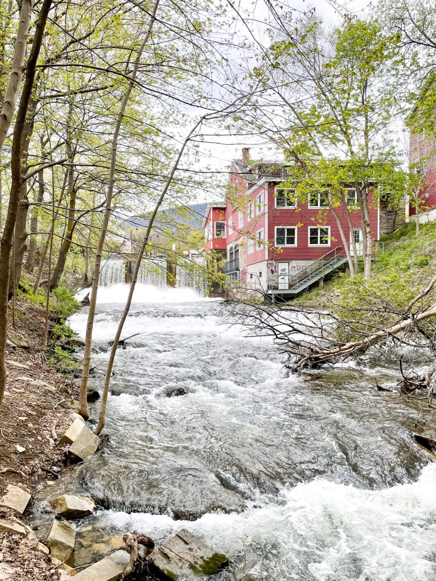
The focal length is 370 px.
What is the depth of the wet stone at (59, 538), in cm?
300.0
